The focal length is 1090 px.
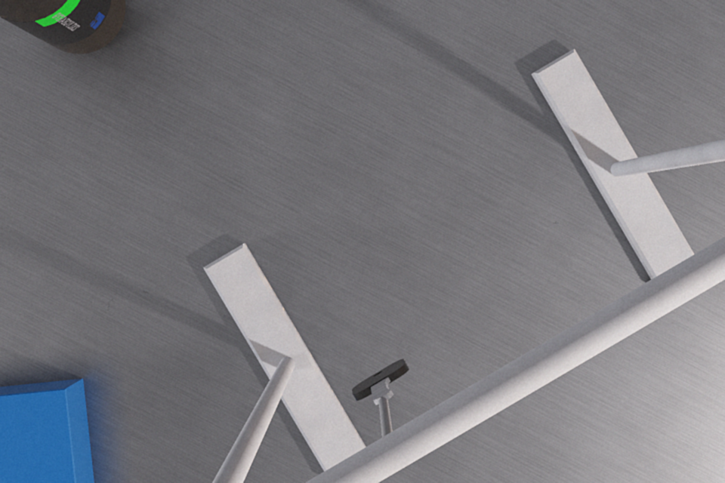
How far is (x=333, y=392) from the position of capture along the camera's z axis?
2.310ft

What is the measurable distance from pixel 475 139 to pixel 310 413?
205 mm

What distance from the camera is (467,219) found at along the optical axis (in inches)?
27.62

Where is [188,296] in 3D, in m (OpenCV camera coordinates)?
(-0.112, 0.036, 0.702)

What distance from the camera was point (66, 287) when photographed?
0.702m

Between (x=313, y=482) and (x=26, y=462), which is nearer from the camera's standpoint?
(x=313, y=482)

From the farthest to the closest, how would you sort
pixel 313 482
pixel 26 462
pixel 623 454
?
pixel 623 454 → pixel 26 462 → pixel 313 482

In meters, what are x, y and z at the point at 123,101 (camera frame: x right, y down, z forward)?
(-0.153, -0.090, 0.700)

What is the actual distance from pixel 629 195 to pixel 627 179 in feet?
0.033

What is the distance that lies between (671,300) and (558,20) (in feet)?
1.485

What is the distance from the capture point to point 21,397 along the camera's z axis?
0.662 m

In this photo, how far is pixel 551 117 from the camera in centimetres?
70.0

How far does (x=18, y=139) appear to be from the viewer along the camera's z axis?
700 mm

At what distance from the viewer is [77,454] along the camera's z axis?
0.672 metres

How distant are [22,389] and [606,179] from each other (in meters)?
0.389

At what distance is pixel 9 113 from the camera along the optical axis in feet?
2.296

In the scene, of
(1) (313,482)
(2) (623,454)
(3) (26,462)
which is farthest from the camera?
(2) (623,454)

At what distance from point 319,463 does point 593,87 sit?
29.5cm

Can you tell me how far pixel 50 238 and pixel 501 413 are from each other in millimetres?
312

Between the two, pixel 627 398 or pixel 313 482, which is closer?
pixel 313 482

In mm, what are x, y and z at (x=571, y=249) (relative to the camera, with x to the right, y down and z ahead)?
(135, 5, 702)

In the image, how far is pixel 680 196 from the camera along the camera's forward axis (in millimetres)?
701
